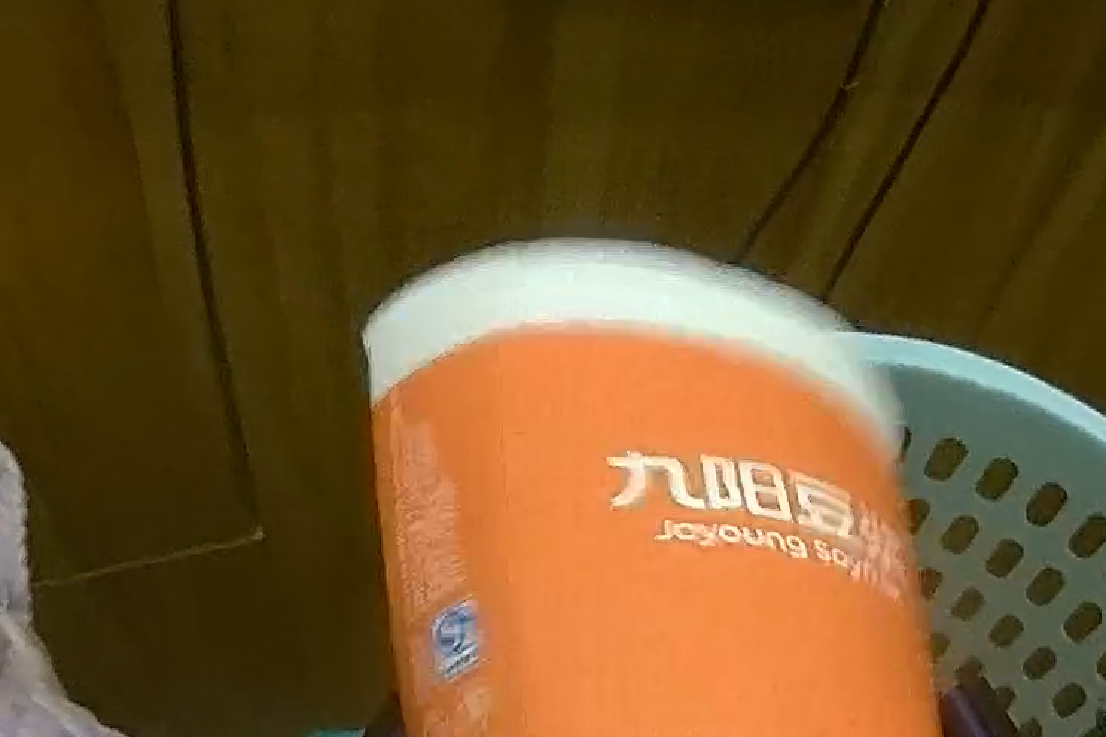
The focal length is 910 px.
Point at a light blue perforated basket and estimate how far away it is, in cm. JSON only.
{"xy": [1044, 517], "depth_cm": 31.5}
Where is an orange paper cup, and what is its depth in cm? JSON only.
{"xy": [663, 666], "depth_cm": 9.0}
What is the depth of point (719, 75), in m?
0.35
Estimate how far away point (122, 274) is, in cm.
29.7
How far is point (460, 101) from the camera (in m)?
0.31
